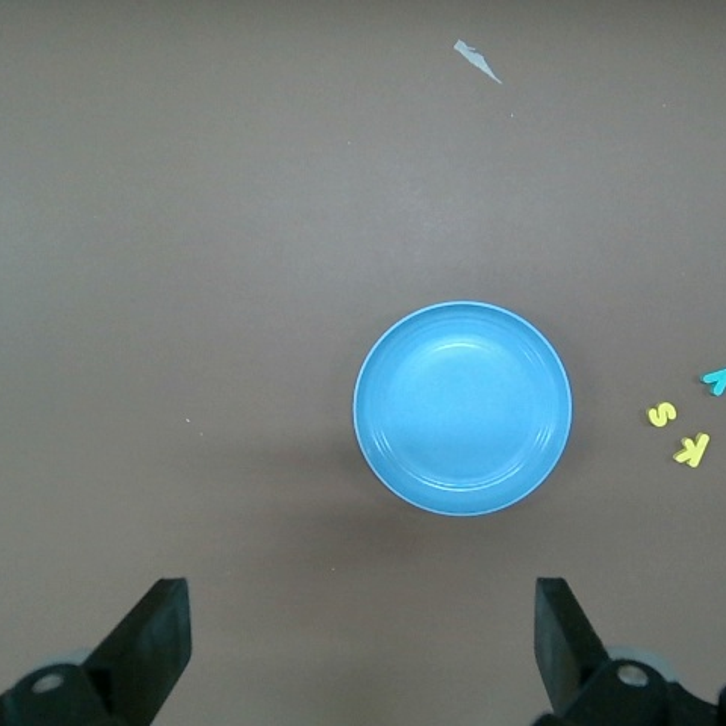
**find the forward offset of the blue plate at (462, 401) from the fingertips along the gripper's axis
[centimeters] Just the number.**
38.6

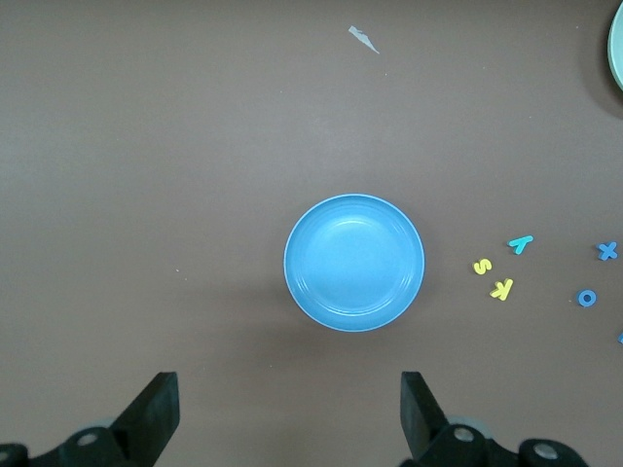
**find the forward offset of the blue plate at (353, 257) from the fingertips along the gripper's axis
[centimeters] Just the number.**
38.6

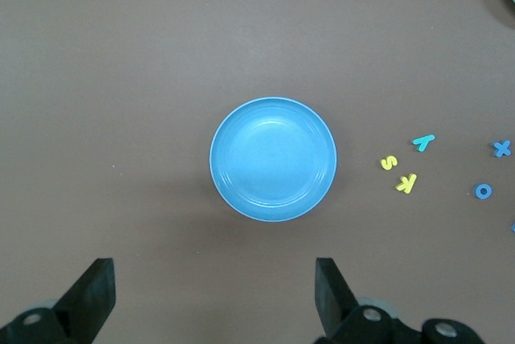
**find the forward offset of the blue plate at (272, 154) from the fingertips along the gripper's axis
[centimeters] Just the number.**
38.6

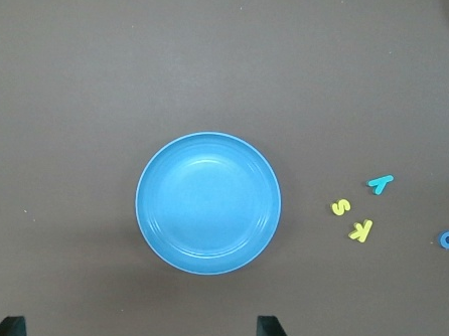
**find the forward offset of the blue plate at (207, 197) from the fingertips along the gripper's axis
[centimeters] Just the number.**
38.6

